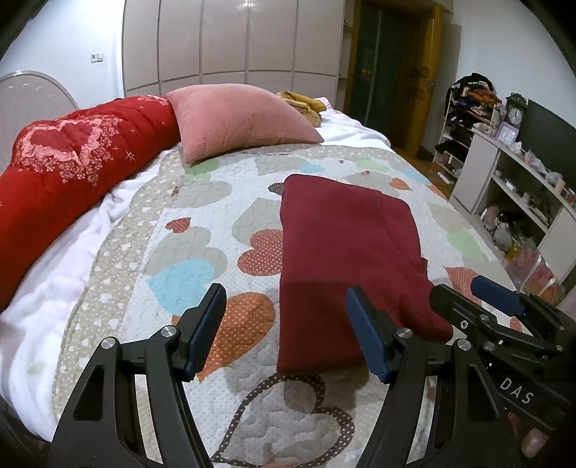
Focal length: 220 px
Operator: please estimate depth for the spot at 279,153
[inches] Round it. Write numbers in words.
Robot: twenty-one inches
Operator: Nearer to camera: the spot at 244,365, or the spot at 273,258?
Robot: the spot at 244,365
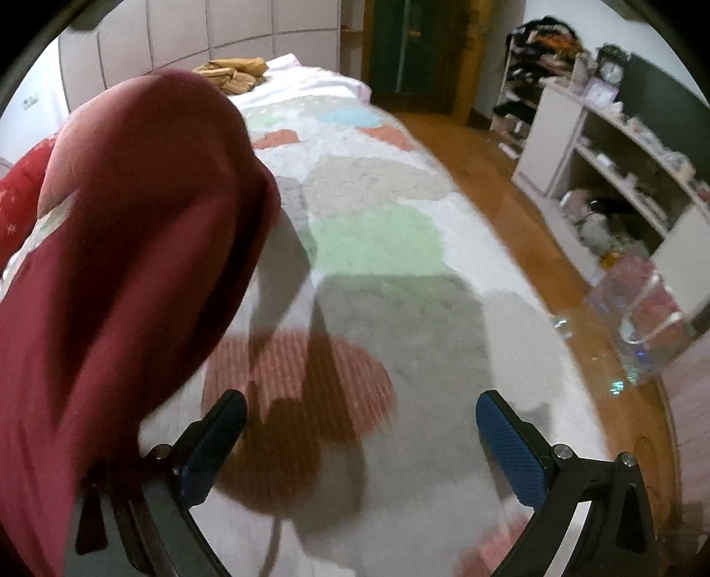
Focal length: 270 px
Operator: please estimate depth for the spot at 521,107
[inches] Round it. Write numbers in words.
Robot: forty-eight inches
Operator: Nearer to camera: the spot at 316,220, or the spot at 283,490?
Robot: the spot at 283,490
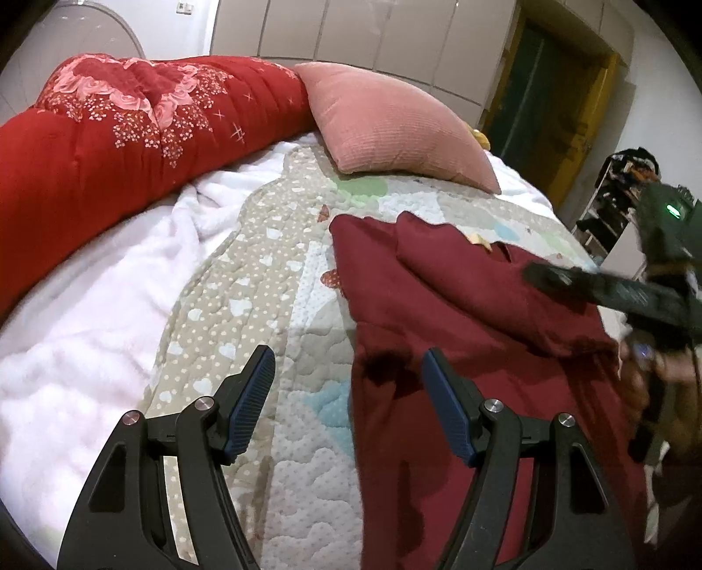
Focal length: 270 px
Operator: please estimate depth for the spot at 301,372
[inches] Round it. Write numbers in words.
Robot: seven inches
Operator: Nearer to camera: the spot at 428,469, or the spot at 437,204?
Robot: the spot at 428,469
